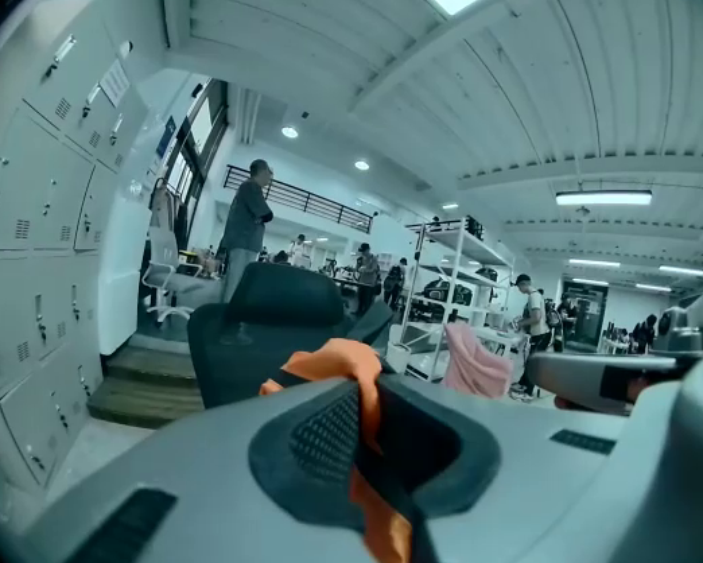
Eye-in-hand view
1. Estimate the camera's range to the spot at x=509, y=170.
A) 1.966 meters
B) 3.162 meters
A
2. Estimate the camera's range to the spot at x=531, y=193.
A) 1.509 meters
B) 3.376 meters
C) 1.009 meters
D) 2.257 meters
D
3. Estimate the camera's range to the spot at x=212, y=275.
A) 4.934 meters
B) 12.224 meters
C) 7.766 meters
A
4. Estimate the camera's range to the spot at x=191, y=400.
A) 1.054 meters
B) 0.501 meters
A
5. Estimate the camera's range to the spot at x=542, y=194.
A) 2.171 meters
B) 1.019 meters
A
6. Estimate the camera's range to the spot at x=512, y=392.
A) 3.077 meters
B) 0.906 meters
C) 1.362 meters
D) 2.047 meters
D
